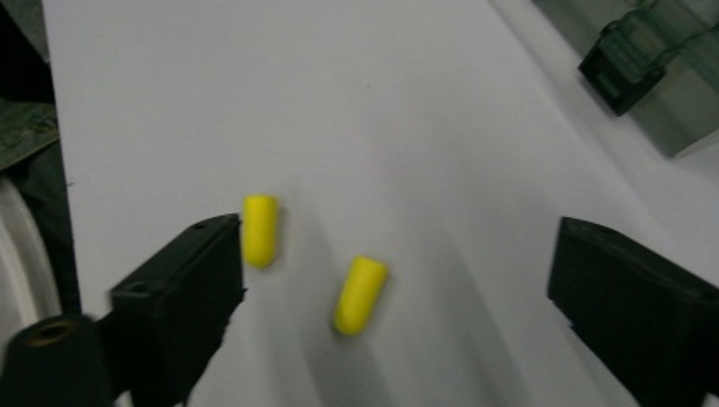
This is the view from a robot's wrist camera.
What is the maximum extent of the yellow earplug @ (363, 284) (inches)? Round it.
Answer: 1 in
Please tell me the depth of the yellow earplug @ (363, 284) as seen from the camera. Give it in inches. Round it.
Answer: 5 in
